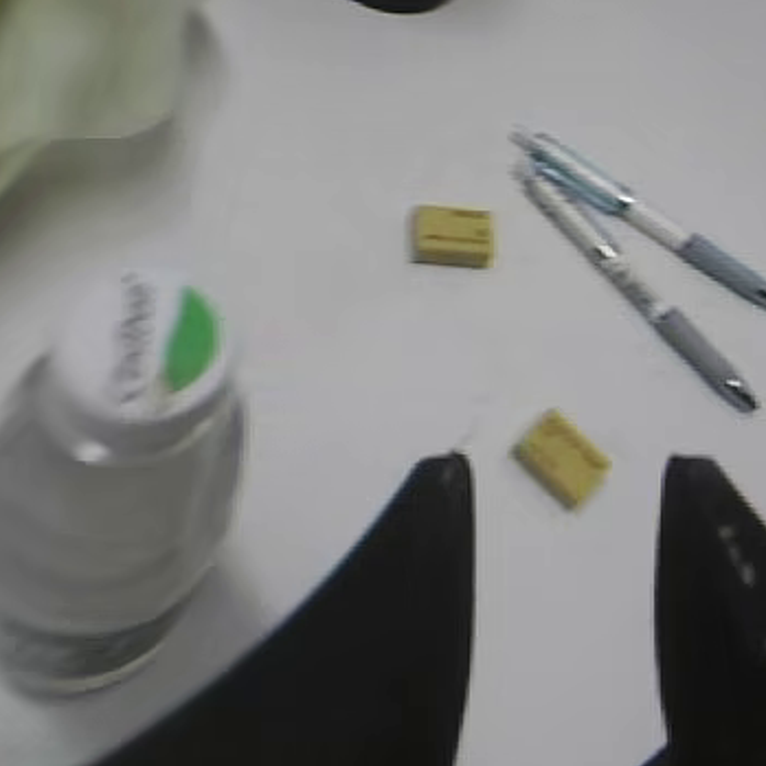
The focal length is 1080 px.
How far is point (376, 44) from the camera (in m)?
0.485
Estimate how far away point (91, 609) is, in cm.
24.0
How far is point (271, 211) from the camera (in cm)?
41.8
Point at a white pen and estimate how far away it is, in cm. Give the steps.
Position in the image: (670, 323)
Edges: (521, 165), (752, 409)
Apparent span = sqrt((752 - 521)**2 + (409 - 165)**2) = 336 px
Actual span ~ 14.4 cm
Distance = focal length * actual span / apparent span = 1080 * 14.4 / 336 = 46.3 cm
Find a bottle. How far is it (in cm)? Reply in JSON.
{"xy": [99, 494], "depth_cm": 21.3}
